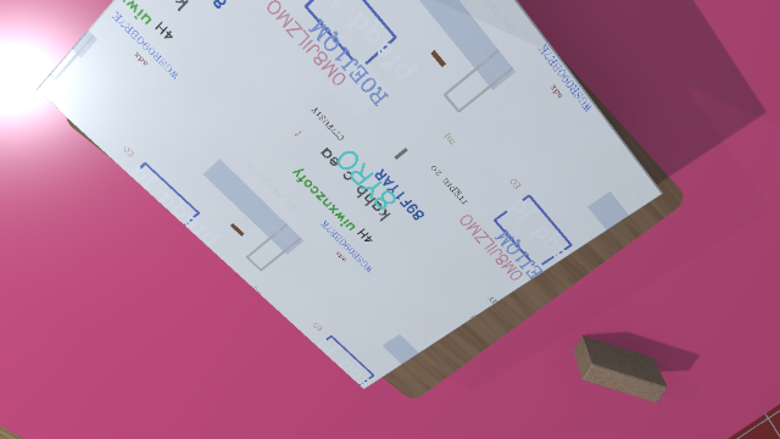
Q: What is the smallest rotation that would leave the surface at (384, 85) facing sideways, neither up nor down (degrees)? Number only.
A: 90
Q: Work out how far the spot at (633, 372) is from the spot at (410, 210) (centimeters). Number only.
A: 20.4
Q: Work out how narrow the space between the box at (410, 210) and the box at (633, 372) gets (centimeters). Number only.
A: 10.1
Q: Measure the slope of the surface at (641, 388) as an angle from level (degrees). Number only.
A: 1
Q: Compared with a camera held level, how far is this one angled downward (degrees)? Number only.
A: 64
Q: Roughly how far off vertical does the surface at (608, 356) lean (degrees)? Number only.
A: 0
